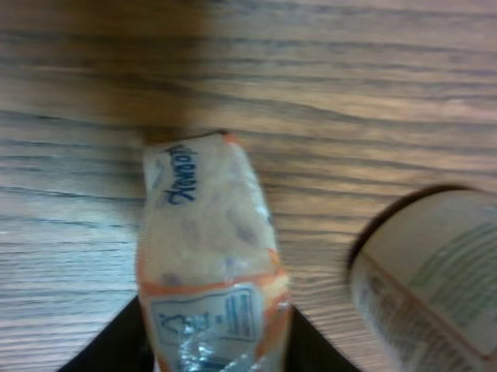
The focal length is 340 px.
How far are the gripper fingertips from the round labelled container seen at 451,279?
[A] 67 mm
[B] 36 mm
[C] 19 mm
[A]
